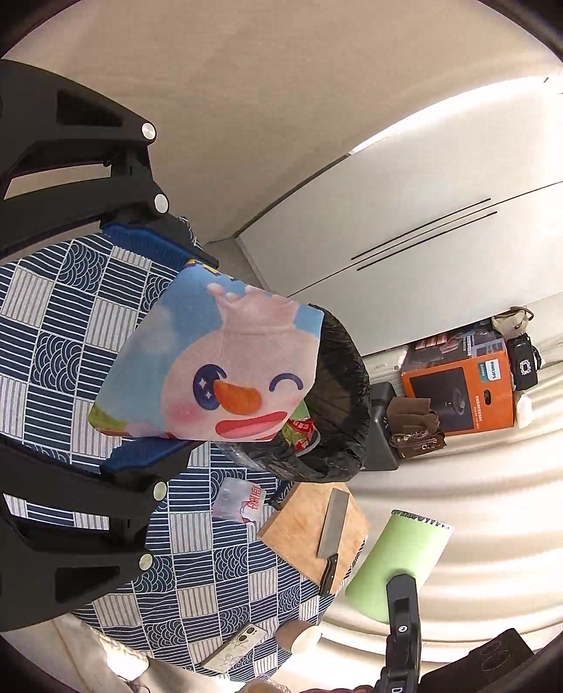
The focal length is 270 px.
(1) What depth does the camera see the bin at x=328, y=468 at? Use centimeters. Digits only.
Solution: 31.5
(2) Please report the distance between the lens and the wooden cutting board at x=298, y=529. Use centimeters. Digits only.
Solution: 45.5
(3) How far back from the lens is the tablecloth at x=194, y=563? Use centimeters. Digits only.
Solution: 30.6
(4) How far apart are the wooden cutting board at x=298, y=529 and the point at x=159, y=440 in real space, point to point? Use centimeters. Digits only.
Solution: 50.9
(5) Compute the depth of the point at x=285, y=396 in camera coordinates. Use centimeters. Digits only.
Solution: 9.1
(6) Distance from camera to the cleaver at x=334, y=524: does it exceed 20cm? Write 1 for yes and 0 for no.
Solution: 1
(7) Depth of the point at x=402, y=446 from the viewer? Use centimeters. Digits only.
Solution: 104.5
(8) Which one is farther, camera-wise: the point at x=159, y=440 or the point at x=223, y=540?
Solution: point at x=223, y=540
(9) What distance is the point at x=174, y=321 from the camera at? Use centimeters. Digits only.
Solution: 8.5
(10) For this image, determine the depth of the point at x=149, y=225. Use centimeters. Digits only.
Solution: 6.8
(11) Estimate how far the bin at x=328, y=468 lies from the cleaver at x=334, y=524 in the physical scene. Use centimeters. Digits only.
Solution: 34.6
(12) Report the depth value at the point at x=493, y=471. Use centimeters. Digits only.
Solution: 77.5
